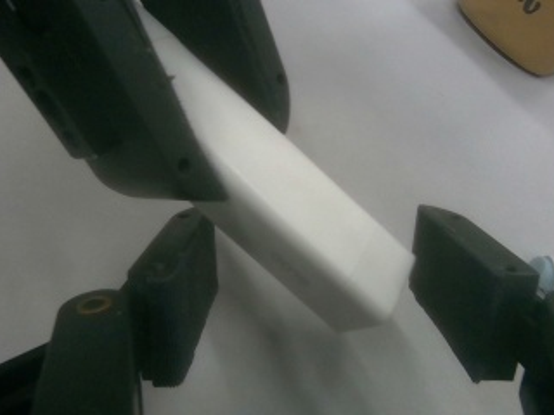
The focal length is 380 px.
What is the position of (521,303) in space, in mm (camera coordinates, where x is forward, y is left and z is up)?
(75, -50, -19)

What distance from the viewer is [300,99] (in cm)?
15.8

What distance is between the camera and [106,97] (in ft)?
0.163

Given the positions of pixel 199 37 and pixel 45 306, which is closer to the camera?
pixel 199 37

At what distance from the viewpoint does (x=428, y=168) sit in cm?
15.1

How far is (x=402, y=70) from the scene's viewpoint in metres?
0.180

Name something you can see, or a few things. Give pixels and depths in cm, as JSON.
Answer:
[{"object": "cup", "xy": [547, 30], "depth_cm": 17.7}]

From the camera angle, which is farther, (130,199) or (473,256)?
(130,199)

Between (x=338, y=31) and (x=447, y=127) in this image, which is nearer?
(x=447, y=127)

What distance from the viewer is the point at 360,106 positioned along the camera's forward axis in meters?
0.163

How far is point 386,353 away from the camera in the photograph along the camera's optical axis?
0.366 feet

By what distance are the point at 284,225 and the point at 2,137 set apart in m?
0.114

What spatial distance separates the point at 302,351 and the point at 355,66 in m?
0.131

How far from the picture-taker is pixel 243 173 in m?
0.063

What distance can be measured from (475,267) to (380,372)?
0.150 ft

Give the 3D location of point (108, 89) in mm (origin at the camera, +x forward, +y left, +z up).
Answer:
(48, 22, 15)

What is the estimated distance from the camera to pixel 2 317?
0.098 metres
